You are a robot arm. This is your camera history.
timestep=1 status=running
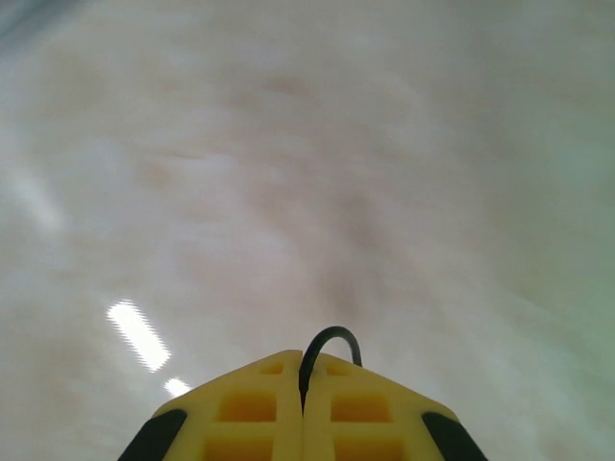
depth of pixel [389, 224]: 16.6 centimetres
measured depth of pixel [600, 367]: 17.4 centimetres
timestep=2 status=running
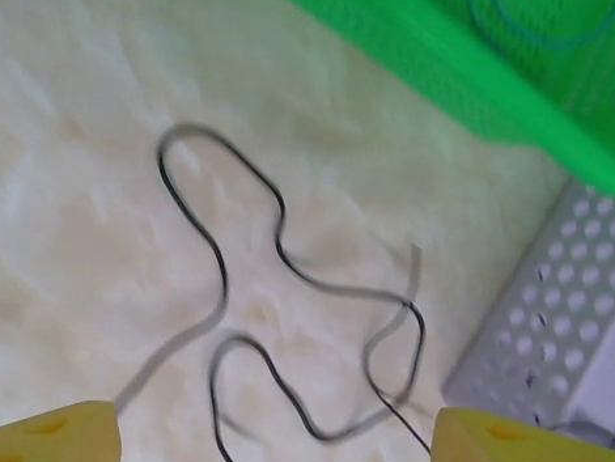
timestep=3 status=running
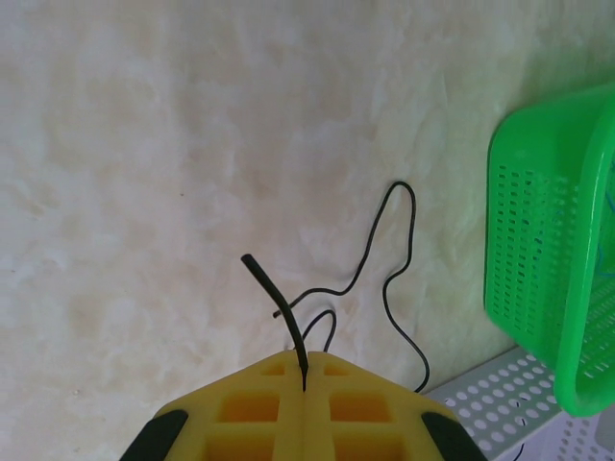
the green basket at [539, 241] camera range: 26.4 centimetres
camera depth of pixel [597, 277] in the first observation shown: 17.1 centimetres
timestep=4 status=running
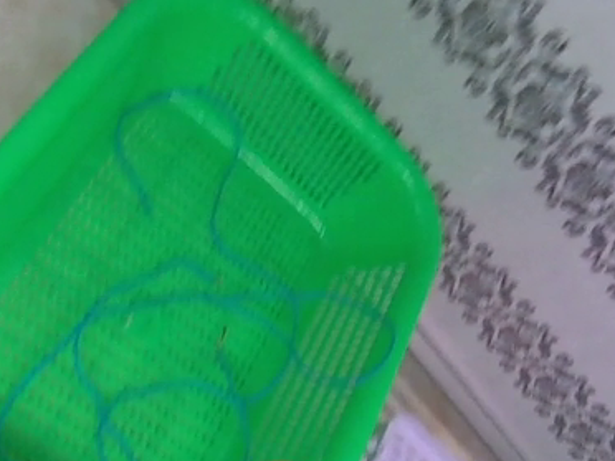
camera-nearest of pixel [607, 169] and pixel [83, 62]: Pixel [83, 62]
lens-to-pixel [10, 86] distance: 42.4 centimetres
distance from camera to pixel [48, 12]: 45.1 centimetres
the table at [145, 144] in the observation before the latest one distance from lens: 17.9 centimetres
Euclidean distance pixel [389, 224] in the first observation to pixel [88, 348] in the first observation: 14.4 centimetres
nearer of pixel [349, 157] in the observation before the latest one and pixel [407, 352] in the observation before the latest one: Pixel [349, 157] in the observation before the latest one
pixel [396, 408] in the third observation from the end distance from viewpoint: 28.3 centimetres
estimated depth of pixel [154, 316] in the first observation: 16.6 centimetres
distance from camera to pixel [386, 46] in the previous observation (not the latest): 22.8 centimetres
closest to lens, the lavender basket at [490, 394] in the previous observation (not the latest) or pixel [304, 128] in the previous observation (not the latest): Pixel [304, 128] in the previous observation (not the latest)
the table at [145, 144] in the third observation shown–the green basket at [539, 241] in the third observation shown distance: 26.0 centimetres
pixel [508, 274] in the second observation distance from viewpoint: 30.9 centimetres
